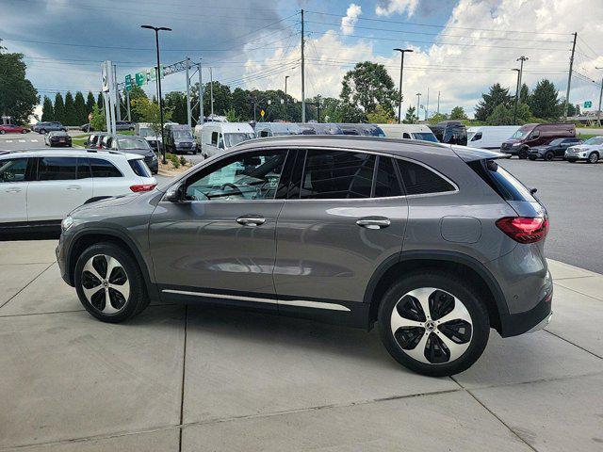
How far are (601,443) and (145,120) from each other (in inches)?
1669

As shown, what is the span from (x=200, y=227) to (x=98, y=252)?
1121 mm

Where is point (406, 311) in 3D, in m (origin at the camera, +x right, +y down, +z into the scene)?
(0.77, 0.62, 3.45)

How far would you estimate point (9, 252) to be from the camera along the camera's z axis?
7.23 metres

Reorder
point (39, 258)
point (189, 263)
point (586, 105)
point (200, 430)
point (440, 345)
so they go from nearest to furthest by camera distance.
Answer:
point (200, 430) → point (440, 345) → point (189, 263) → point (39, 258) → point (586, 105)

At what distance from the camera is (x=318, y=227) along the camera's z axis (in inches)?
141

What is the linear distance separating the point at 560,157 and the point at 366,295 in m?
33.4

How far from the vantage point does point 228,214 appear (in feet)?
12.8

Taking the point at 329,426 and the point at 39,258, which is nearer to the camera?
the point at 329,426

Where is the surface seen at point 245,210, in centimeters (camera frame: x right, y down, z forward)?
(-46, -13, 385)

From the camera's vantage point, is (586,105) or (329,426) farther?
(586,105)

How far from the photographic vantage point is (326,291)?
143 inches

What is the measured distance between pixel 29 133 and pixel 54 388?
8409 cm

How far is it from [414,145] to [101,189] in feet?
20.6

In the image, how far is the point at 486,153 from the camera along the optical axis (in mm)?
3650

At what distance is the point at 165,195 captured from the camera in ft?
13.6

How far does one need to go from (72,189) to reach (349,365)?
6.35 meters

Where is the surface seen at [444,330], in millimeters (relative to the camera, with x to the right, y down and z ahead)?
(1024, 753, 3398)

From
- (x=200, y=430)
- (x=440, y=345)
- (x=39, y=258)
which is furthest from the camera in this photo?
(x=39, y=258)

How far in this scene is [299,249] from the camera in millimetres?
3660

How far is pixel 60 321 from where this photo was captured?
4.52 m

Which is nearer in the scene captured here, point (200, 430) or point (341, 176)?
point (200, 430)

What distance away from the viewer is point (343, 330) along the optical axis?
4.37 metres
